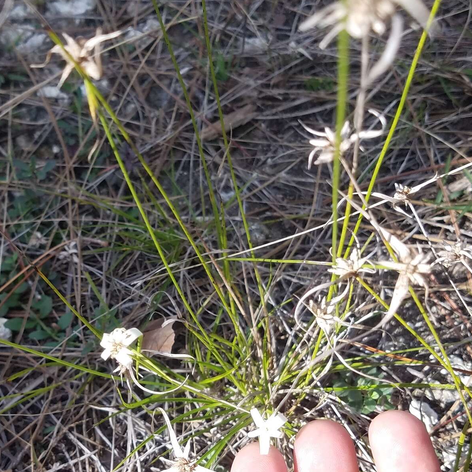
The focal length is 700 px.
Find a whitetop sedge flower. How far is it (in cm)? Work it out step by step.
Pixel: (404, 268)
Edges: (397, 237), (397, 311)
Size in pixels = 311 - 237 = 74 px
Actual size ≈ 2.5 cm
Depth = focal length × actual size / size in pixels = 700 × 2.5 / 74 = 23.6 cm
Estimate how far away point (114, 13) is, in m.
0.50
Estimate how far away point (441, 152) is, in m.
0.40
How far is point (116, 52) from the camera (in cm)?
48.0
